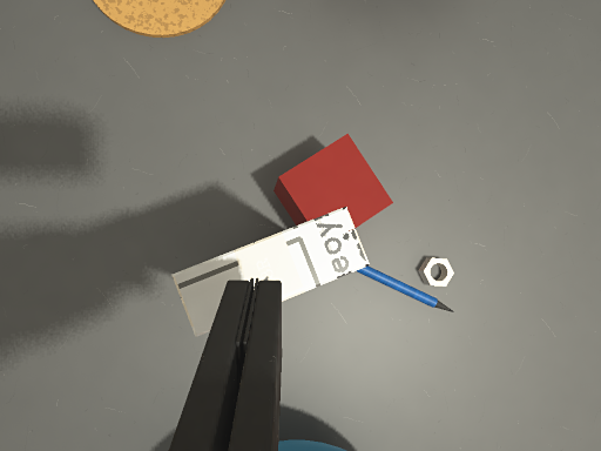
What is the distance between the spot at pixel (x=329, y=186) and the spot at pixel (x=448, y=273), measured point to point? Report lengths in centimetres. approx. 11.4 centimeters
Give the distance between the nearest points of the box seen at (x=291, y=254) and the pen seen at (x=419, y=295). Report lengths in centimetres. approx. 1.6 centimeters
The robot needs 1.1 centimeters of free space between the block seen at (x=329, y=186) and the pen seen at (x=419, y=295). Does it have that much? no
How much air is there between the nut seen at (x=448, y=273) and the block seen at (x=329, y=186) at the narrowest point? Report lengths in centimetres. approx. 5.2 centimeters
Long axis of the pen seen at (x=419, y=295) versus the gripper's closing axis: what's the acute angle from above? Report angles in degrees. approx. 25°
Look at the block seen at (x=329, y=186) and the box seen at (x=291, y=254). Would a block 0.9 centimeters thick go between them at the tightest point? no
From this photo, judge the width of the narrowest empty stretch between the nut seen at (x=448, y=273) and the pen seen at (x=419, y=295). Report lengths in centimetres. approx. 0.6 centimeters
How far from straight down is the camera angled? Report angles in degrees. approx. 8°
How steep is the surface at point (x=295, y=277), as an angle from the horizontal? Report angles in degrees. approx. 0°
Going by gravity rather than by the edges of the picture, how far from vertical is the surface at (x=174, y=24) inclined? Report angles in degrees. approx. 90°
